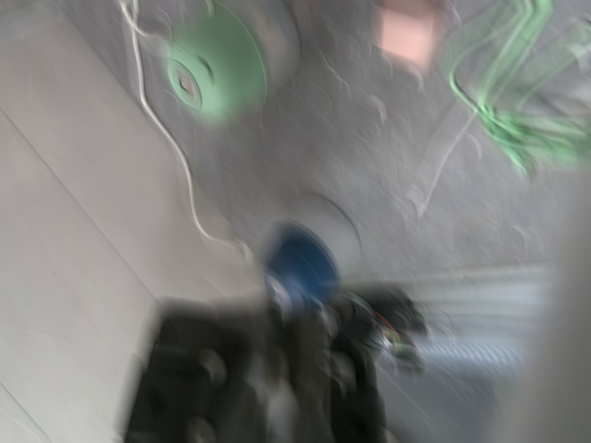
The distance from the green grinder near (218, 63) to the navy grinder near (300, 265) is 245 mm.
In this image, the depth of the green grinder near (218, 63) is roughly 339 mm.
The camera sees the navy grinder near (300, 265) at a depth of 482 mm.
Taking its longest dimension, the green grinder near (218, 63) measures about 128 mm.
